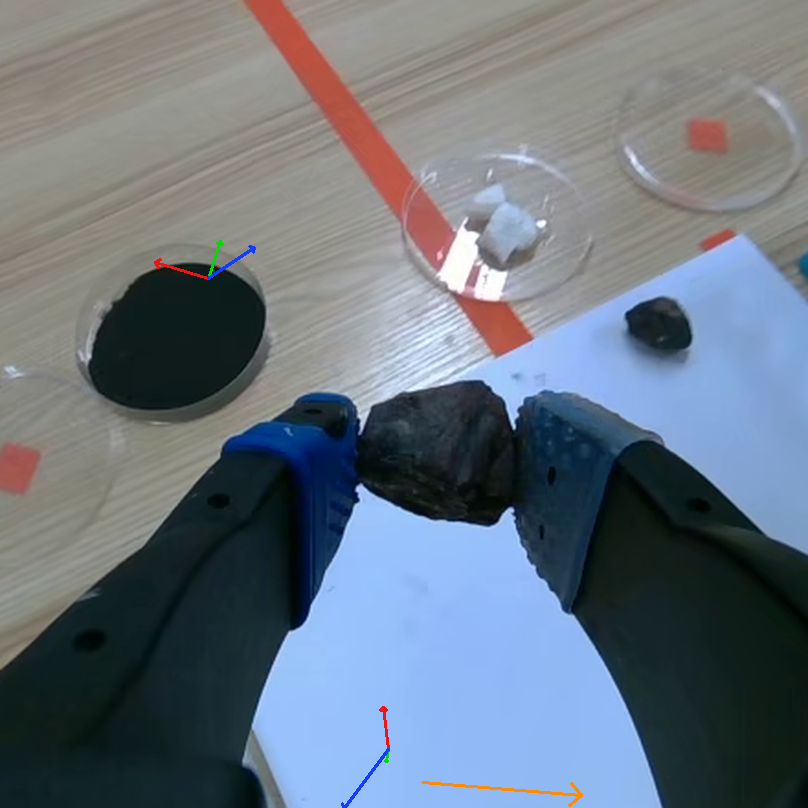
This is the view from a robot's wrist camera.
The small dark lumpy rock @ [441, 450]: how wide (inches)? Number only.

1.2

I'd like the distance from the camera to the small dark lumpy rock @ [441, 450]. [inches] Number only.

5.3

